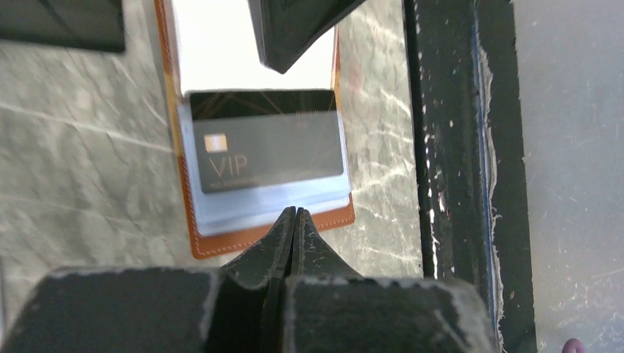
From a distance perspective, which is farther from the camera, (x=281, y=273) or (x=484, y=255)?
(x=484, y=255)

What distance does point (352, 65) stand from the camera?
0.217 m

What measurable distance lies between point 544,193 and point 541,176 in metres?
0.017

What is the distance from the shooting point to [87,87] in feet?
0.505

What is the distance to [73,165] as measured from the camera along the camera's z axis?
0.152m

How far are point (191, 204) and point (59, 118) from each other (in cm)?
7.3

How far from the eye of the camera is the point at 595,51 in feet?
1.123

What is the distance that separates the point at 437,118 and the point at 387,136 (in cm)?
5.1

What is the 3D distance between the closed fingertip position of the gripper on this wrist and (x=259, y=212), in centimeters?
4.0

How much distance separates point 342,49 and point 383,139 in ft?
0.223

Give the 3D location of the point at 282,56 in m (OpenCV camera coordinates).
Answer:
(-0.015, -0.062, 0.163)

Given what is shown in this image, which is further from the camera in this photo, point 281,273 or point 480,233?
point 480,233

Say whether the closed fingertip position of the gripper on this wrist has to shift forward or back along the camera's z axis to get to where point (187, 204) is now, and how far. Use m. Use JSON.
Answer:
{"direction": "forward", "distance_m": 0.020}

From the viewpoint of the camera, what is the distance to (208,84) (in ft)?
0.549

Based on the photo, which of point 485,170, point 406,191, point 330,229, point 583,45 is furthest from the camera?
point 583,45

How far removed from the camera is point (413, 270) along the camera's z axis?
24.1cm

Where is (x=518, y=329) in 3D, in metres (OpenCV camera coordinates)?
(0.189, 0.138, 0.286)

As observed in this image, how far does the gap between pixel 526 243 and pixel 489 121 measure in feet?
0.397

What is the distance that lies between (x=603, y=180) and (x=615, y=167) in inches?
1.16

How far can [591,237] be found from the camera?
0.341 meters

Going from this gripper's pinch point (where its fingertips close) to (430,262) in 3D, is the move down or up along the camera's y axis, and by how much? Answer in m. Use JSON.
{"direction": "down", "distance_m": 0.049}

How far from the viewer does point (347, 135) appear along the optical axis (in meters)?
0.216

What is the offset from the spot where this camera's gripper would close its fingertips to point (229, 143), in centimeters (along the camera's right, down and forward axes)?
(-3.7, -3.6, 2.1)

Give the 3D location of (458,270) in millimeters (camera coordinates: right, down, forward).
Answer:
(121, 76, 260)

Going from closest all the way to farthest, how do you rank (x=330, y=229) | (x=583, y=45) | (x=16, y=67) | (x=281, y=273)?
(x=281, y=273) → (x=16, y=67) → (x=330, y=229) → (x=583, y=45)

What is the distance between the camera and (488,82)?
26.6 centimetres
